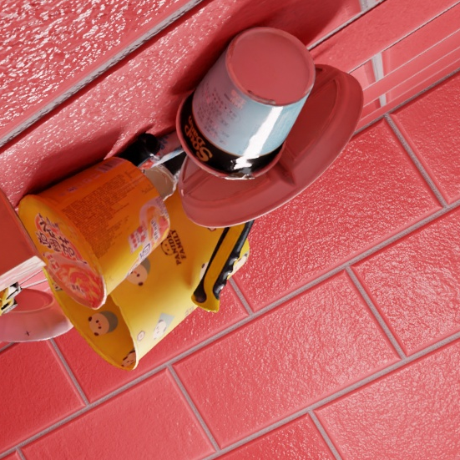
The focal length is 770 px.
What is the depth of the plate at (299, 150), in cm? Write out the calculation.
Endpoints: (187, 215), (361, 87)
Physical size ≈ 23.3 cm
Size in the image = sqrt((361 - 187)^2 + (215 - 87)^2) = 216 px
Distance from the camera = focal length * physical size / size in the image = 770 * 23.3 / 216 = 83.1 cm
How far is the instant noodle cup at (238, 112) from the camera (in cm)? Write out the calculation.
Endpoints: (286, 31), (207, 170)
Physical size ≈ 14.4 cm
Size in the image = sqrt((286 - 207)^2 + (170 - 31)^2) = 160 px
Distance from the camera = focal length * physical size / size in the image = 770 * 14.4 / 160 = 69.3 cm
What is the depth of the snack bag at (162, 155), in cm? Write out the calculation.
Endpoints: (138, 165), (181, 144)
Physical size ≈ 5.6 cm
Size in the image = sqrt((181 - 138)^2 + (165 - 144)^2) = 48 px
Distance from the camera = focal length * physical size / size in the image = 770 * 5.6 / 48 = 89.8 cm
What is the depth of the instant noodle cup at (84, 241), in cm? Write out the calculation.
Endpoints: (39, 257), (160, 194)
Physical size ≈ 14.3 cm
Size in the image = sqrt((160 - 39)^2 + (257 - 194)^2) = 136 px
Distance from the camera = focal length * physical size / size in the image = 770 * 14.3 / 136 = 81.0 cm
